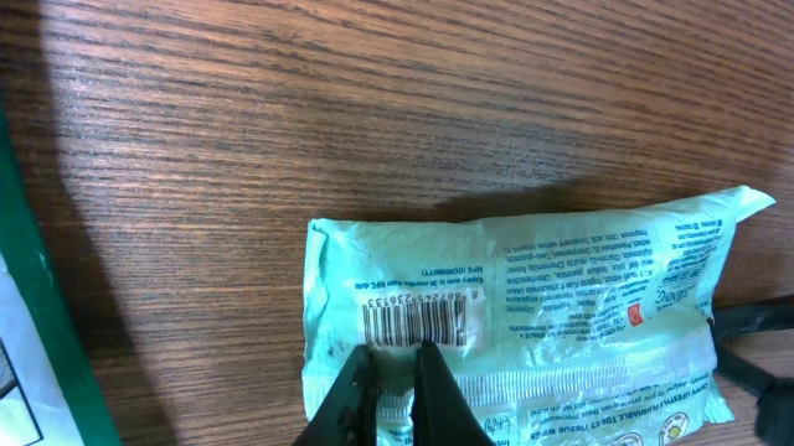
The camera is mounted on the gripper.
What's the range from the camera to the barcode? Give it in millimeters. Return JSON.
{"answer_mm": 91}
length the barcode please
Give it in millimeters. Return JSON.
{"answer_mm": 24}
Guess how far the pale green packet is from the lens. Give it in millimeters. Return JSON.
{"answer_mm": 98}
